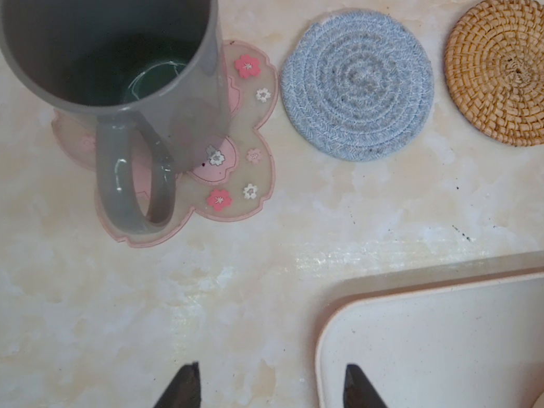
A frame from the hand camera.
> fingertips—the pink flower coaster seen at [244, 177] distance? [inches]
6.0 in
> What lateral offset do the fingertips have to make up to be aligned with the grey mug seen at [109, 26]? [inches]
Left 3.4 in
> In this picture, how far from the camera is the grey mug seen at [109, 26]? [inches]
7.3 in
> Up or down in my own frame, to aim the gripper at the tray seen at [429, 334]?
Down
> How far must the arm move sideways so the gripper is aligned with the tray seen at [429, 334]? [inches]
Right 4.0 in
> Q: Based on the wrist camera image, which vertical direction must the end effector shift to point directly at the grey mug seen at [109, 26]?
Up
